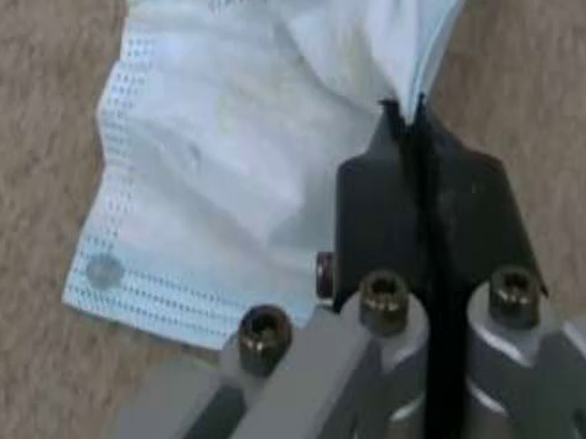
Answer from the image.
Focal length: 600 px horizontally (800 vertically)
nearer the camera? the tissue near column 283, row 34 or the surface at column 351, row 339 surface at column 351, row 339
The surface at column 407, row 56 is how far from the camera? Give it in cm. 13
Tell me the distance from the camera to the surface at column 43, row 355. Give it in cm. 13
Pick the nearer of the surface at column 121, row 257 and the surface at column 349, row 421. surface at column 349, row 421
